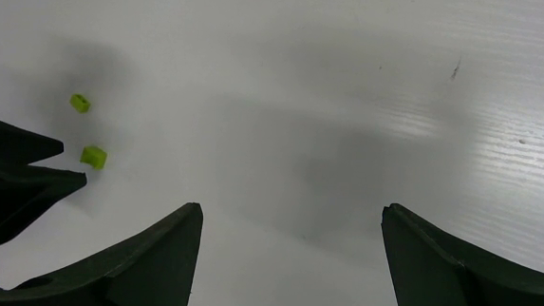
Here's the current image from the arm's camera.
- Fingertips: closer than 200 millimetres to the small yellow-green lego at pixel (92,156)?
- no
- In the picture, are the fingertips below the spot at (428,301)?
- no
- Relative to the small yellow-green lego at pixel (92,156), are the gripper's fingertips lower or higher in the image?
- lower
